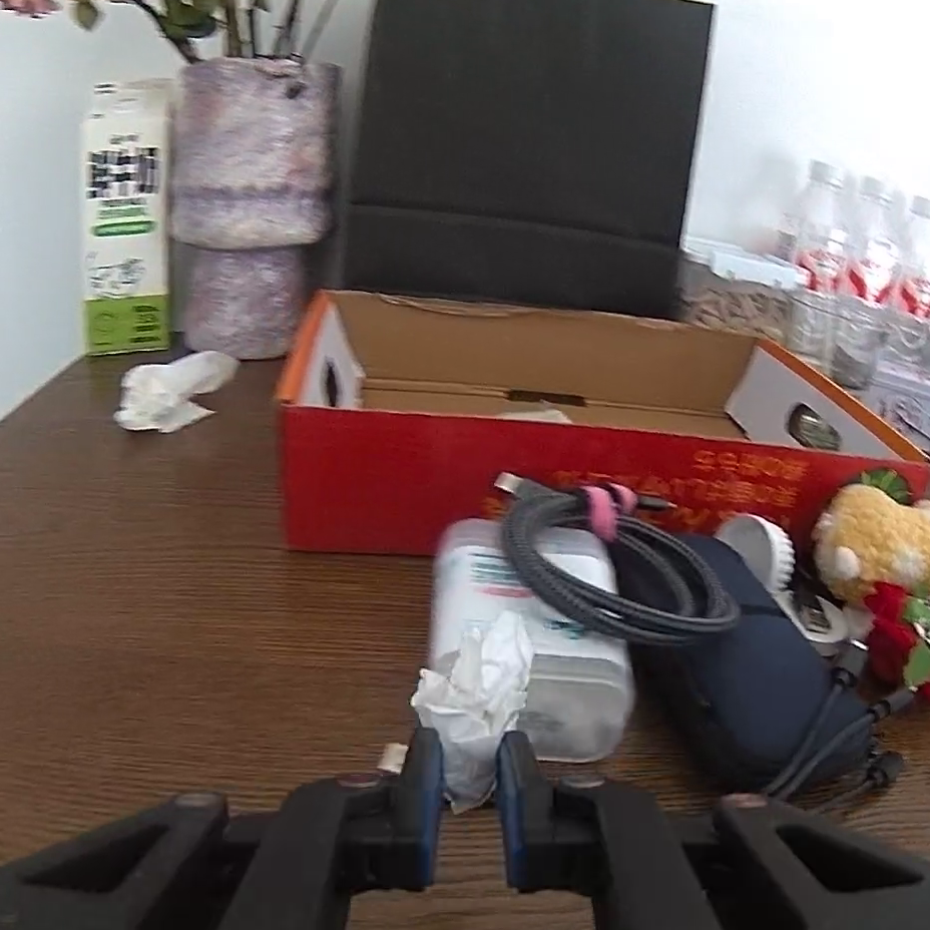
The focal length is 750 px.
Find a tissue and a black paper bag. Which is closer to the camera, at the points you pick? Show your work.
Tissue: pixel (470, 705), depth ≈ 14.2 cm
Black paper bag: pixel (526, 139), depth ≈ 48.7 cm
Compare the depths: 14.2 < 48.7
Closer to the camera: tissue
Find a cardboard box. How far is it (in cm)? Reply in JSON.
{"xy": [404, 465], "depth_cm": 31.2}
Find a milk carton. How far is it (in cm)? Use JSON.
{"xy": [125, 129], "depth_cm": 47.0}
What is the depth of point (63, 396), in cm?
48.2
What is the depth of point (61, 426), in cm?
43.6
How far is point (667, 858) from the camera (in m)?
0.077
